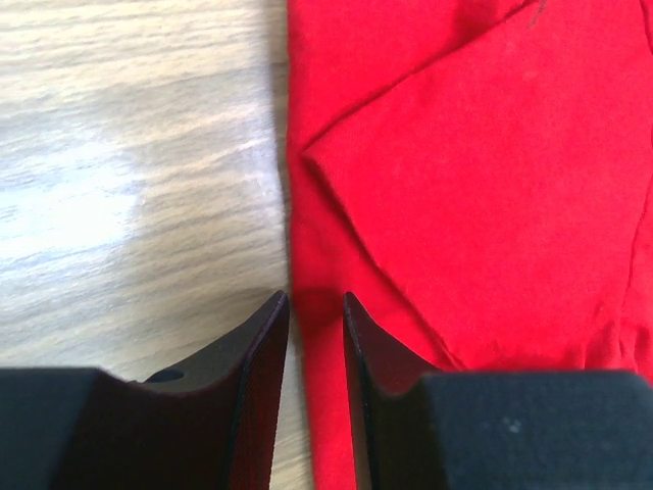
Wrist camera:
Prompt: Report the point-to-point distance between pixel (623, 311) and pixel (600, 307). Answer in cm.
Response: The real-world distance between pixel (623, 311) and pixel (600, 307) is approximately 2.1 cm.

Prompt: Depth reading at pixel (146, 358), in cm?
Response: The camera sees pixel (146, 358) at a depth of 13.6 cm.

Prompt: depth of pixel (361, 223)
Answer in cm.
Response: The camera sees pixel (361, 223) at a depth of 14.1 cm.

Prompt: Measure the straight-line distance from pixel (361, 223) to pixel (334, 306). Answer in cm.
Response: The direct distance between pixel (361, 223) and pixel (334, 306) works out to 3.3 cm.

Prompt: Distance from camera to pixel (623, 311) minus distance to pixel (334, 306): what is it, in cm?
Response: The depth gap between pixel (334, 306) and the farther pixel (623, 311) is 4.8 cm.

Prompt: Quick one: depth of pixel (566, 258), in cm?
Response: The distance between the camera and pixel (566, 258) comes out to 17.6 cm.

